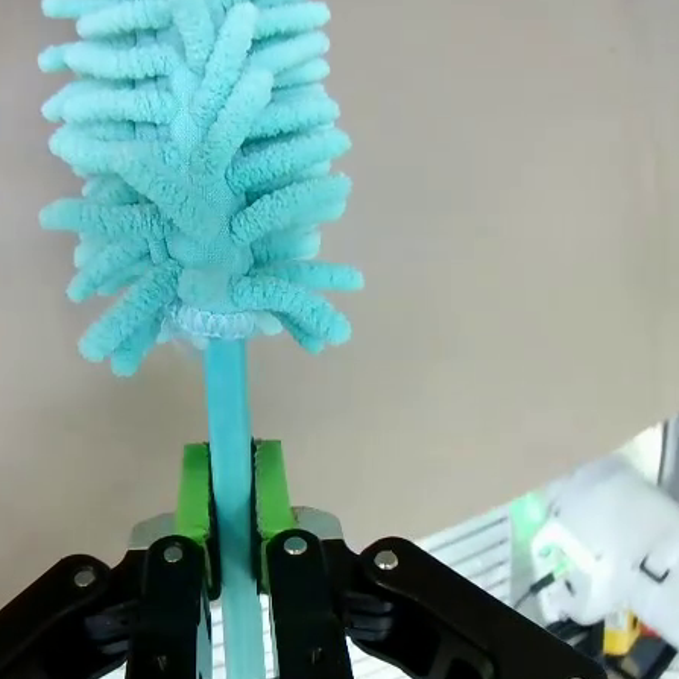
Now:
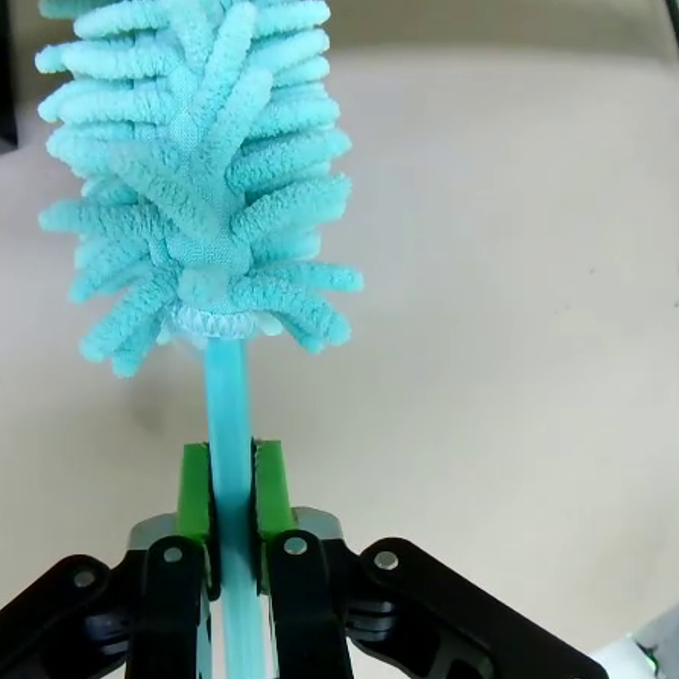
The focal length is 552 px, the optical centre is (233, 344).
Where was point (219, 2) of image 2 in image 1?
moved
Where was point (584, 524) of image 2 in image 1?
[584, 277]
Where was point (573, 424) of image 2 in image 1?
[552, 170]
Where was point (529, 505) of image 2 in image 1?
[528, 245]
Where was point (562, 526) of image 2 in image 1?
[564, 274]
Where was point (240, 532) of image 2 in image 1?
moved
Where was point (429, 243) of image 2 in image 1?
[397, 6]
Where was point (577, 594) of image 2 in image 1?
[593, 359]
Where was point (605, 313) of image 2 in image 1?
[559, 76]
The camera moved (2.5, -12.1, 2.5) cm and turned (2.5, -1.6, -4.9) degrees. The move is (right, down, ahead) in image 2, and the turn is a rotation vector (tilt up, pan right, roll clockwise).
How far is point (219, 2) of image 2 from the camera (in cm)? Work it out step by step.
In image 1: it moved, so can't triangulate
Estimated depth ≈ 10.1 cm
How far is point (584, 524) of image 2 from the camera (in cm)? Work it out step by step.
In image 1: (584, 277)
Lens distortion: too large to triangulate
Estimated depth ≈ 27.9 cm
